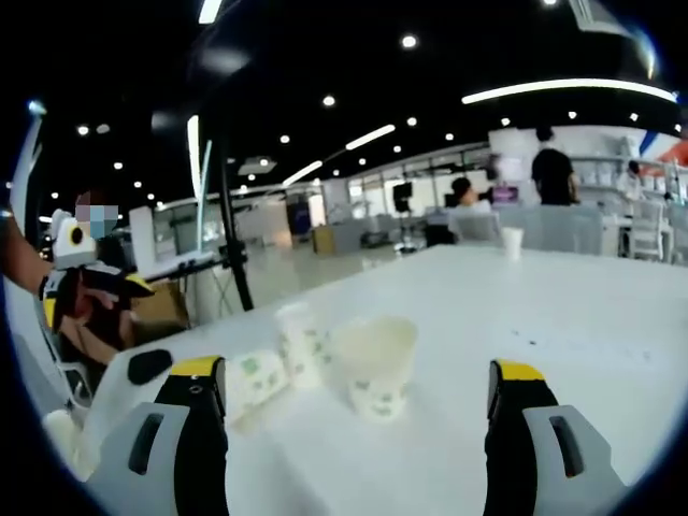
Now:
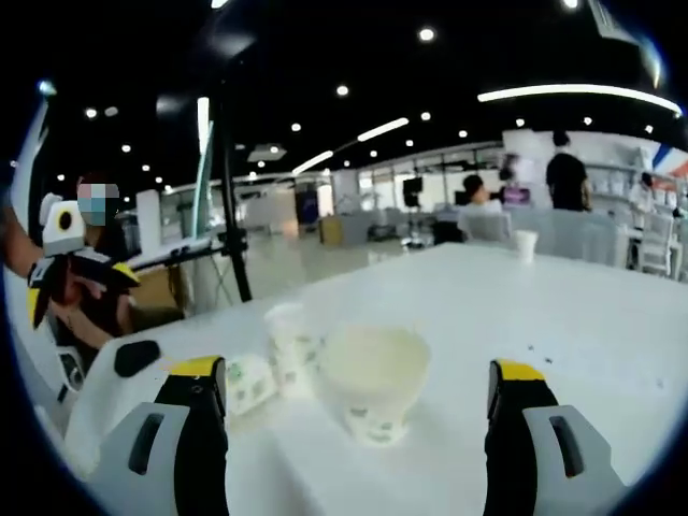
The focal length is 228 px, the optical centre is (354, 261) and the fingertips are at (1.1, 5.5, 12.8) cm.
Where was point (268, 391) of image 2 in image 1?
[280, 382]
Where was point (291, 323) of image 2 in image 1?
[300, 319]
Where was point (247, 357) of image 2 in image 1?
[259, 352]
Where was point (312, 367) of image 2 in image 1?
[319, 357]
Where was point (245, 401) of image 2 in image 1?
[262, 391]
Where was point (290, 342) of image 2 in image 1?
[299, 336]
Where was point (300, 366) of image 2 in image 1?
[309, 357]
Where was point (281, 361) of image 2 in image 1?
[290, 354]
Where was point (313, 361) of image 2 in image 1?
[320, 352]
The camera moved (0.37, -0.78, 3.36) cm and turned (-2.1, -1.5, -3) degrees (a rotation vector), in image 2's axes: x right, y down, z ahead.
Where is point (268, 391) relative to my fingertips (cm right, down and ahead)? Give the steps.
Match in image 1: (280, 382)
Lens distortion: too large to triangulate
Estimated depth ≈ 18.8 cm
Right of the camera ≈ -8.6 cm
Down from the camera ≈ 13.0 cm
From the fingertips = (right, down, depth) - fingertips = (-8.6, 13.0, 18.8) - (1.1, 5.5, 12.8) = (-9.7, 7.5, 6.0) cm
Would closing now pinch that exact spot? no
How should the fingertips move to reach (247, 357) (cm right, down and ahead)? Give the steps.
Match in image 1: (259, 352)
Lens distortion: too large to triangulate
Estimated depth ≈ 18.8 cm
Right of the camera ≈ -10.3 cm
Down from the camera ≈ 9.3 cm
From the fingertips = (right, down, depth) - fingertips = (-10.3, 9.3, 18.8) - (1.1, 5.5, 12.8) = (-11.4, 3.8, 6.0) cm
Would closing now pinch that exact spot? no
